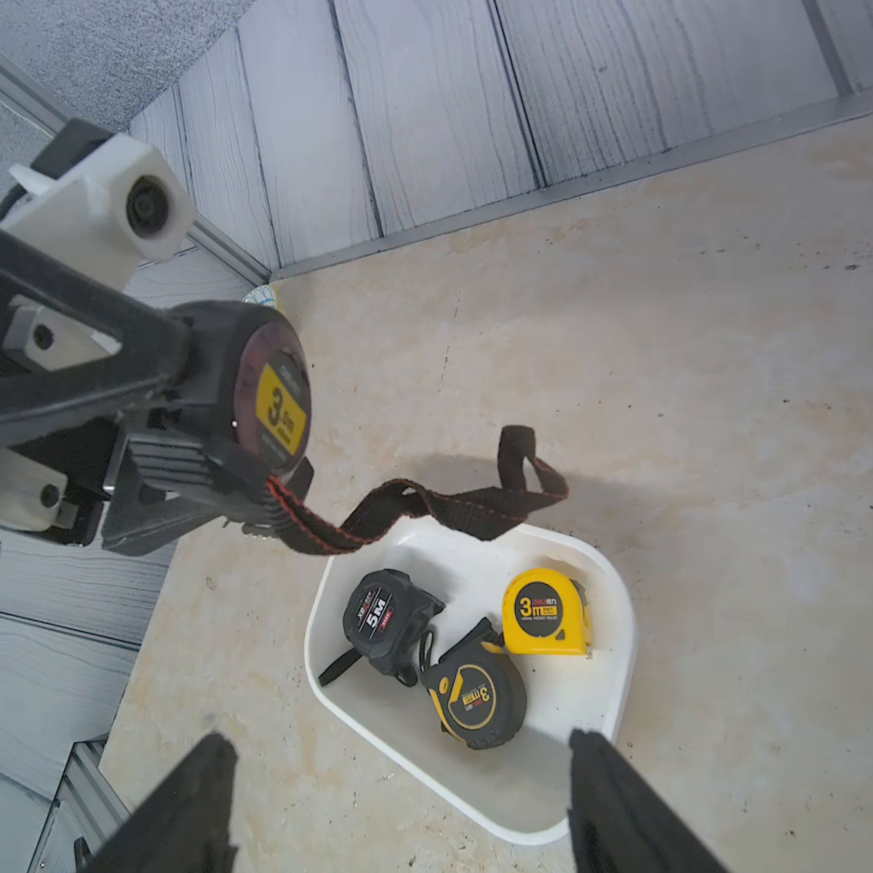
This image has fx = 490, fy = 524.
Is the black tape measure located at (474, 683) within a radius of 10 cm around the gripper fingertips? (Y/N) N
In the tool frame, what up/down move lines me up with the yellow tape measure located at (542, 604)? 5.5 in down
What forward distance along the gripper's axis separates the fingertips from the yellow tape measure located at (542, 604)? roughly 7.6 in
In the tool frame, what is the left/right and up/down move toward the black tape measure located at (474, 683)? 1.8 in right / 7.3 in down
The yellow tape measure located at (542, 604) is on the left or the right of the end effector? right
